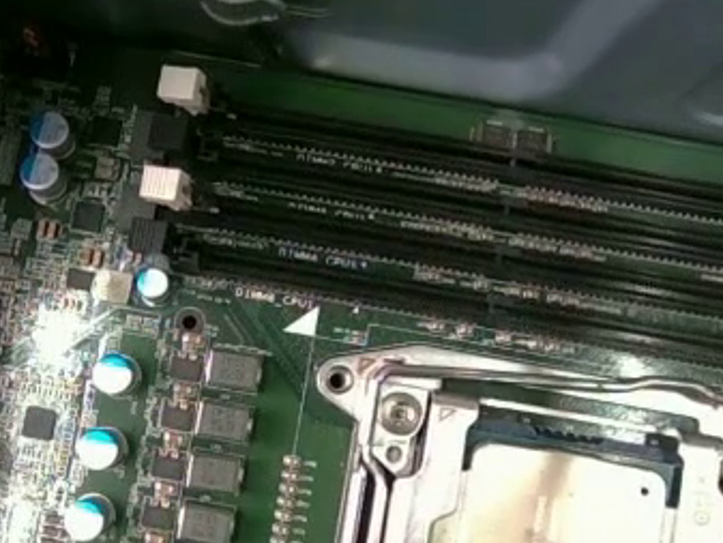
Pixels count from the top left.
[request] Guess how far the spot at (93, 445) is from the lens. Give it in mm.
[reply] 158mm
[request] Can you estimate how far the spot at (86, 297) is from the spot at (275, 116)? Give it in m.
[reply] 0.054m
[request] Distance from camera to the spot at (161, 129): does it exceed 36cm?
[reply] No
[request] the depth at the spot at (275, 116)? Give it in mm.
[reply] 178mm
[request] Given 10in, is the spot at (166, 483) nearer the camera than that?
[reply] Yes
